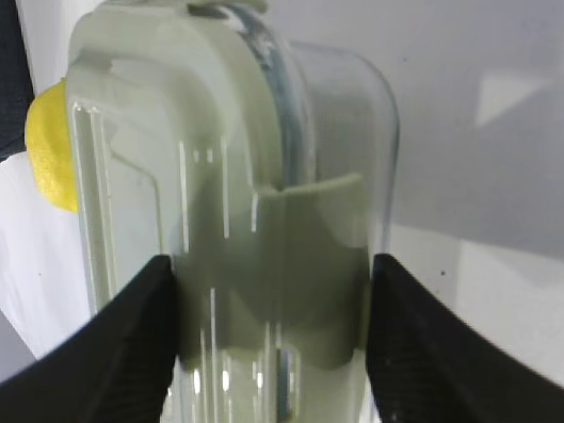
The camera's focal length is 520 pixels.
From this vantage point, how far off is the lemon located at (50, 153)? 249 millimetres
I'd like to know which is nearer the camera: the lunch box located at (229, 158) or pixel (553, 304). The lunch box located at (229, 158)
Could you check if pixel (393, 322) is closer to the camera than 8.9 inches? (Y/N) Y
